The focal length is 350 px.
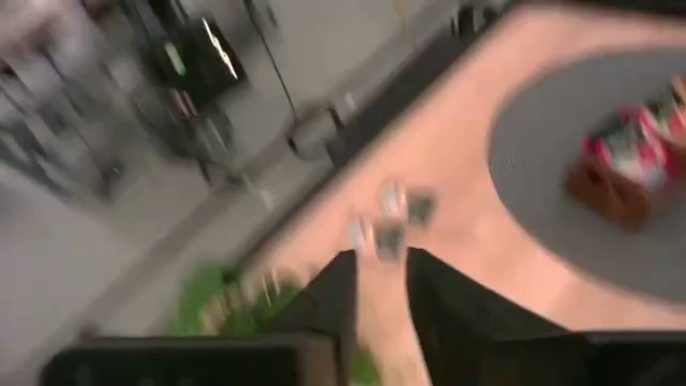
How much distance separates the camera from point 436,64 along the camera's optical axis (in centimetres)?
56.8

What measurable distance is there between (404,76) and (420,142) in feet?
0.51

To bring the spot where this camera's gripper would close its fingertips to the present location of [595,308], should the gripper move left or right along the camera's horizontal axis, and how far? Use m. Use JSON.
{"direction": "right", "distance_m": 0.225}

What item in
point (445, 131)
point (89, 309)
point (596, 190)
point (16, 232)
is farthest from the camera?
point (16, 232)

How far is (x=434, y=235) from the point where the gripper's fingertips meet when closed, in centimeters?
32.1

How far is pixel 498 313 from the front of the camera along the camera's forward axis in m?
0.06

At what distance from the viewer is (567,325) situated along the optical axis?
1.055 ft

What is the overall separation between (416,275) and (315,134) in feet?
6.03

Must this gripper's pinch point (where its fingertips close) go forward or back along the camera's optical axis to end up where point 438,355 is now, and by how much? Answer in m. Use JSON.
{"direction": "back", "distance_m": 0.033}

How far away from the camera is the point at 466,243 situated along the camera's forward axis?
397 millimetres

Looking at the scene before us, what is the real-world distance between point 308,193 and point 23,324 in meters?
2.12

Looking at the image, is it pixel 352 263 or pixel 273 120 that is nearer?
pixel 352 263

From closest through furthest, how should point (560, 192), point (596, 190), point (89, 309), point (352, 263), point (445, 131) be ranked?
point (352, 263)
point (596, 190)
point (560, 192)
point (445, 131)
point (89, 309)

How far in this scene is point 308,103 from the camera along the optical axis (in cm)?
211.9

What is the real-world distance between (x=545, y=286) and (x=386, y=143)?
282mm

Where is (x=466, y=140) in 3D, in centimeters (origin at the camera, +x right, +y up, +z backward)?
(16.8, 7.7, -48.1)

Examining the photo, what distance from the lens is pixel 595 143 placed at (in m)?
0.35

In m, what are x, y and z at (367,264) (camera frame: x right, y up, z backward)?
(0.025, -0.081, -0.417)

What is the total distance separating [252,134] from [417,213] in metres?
1.86

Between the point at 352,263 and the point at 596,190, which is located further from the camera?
the point at 596,190

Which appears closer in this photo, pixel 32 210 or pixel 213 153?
pixel 213 153

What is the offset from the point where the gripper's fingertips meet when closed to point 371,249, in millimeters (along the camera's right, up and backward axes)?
(21, -45, -313)

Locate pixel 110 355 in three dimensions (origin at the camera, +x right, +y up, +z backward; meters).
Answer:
(-0.024, -0.016, -0.034)

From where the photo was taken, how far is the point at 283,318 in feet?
0.21

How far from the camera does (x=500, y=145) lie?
18.02 inches

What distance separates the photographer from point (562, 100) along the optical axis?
470mm

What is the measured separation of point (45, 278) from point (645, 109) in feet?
8.35
